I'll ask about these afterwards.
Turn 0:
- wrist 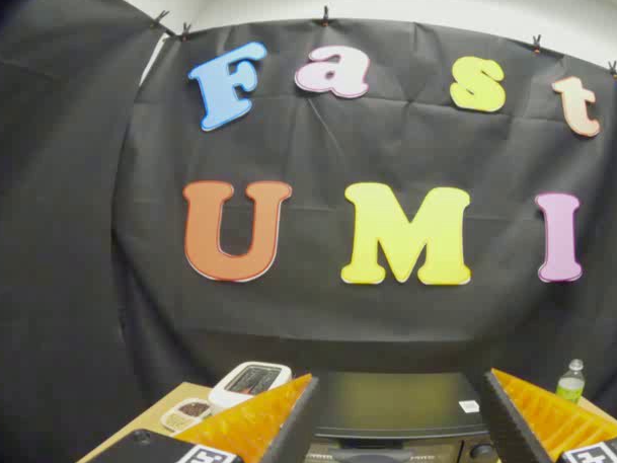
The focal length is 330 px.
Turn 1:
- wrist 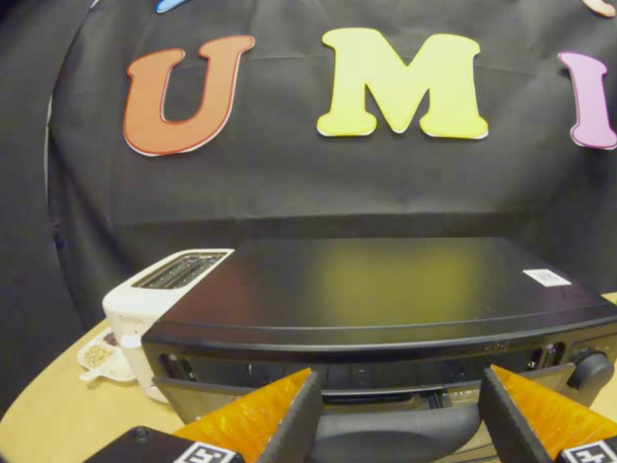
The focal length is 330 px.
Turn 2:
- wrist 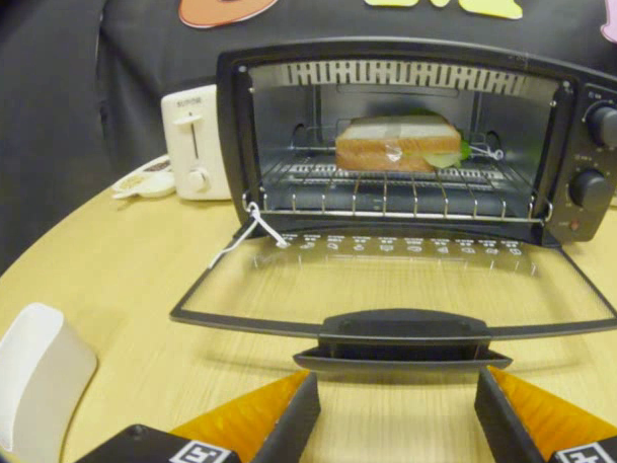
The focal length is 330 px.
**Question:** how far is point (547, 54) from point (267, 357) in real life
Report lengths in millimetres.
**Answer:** Approximately 847 mm

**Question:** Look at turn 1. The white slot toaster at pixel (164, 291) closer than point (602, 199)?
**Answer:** Yes

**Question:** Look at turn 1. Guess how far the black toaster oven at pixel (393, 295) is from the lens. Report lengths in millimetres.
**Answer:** Approximately 208 mm

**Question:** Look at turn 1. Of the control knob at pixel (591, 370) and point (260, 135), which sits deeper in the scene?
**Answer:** Point (260, 135)

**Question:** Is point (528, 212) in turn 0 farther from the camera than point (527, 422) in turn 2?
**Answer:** Yes

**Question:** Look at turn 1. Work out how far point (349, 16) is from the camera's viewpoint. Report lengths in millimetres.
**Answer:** Approximately 553 mm

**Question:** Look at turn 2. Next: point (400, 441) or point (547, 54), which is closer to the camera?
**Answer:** Point (400, 441)

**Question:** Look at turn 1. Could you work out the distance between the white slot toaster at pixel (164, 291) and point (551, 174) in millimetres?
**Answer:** Approximately 672 mm

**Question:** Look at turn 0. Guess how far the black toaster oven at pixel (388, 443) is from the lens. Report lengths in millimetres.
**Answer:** Approximately 317 mm

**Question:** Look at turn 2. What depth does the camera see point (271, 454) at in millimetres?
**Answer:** Approximately 82 mm

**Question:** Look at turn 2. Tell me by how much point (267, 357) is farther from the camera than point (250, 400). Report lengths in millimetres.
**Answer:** Approximately 71 mm

